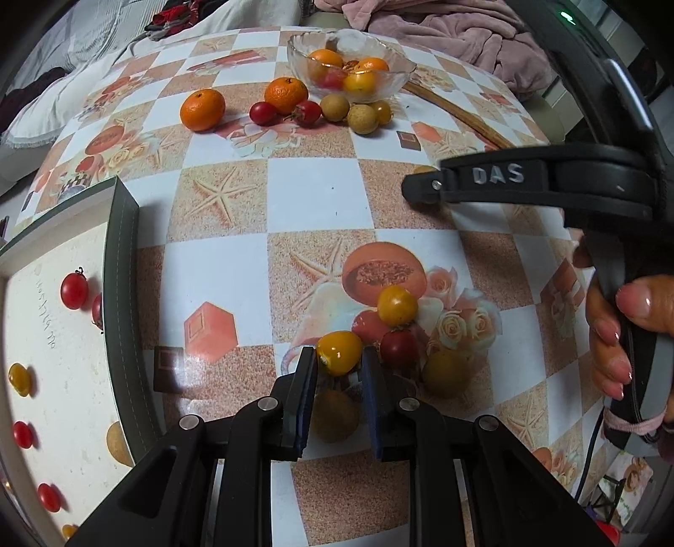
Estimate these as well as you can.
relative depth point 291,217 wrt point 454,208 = -2.9cm.
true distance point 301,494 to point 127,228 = 18.3cm.
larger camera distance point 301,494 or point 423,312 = Point 423,312.
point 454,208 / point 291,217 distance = 12.4cm.
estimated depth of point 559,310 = 17.7cm.
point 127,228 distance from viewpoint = 11.7cm.
